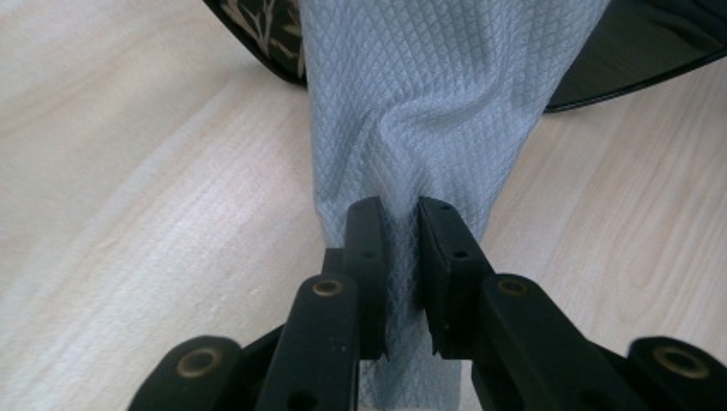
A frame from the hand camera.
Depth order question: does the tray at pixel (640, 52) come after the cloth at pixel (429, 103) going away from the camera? Yes.
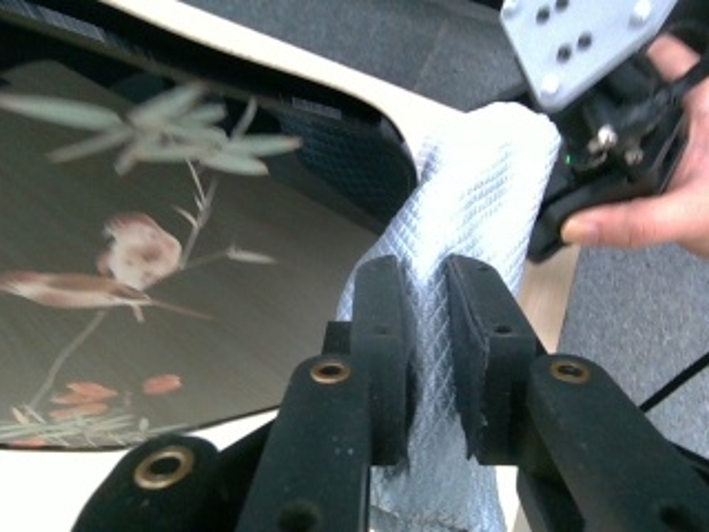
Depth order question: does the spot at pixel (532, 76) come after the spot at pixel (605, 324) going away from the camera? No.
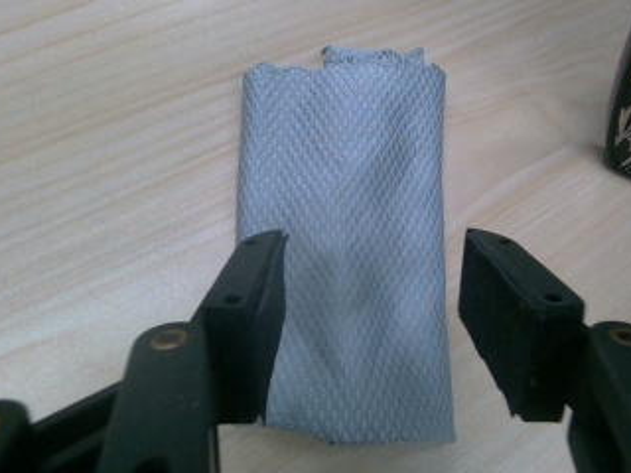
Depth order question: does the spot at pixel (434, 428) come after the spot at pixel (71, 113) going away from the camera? No.
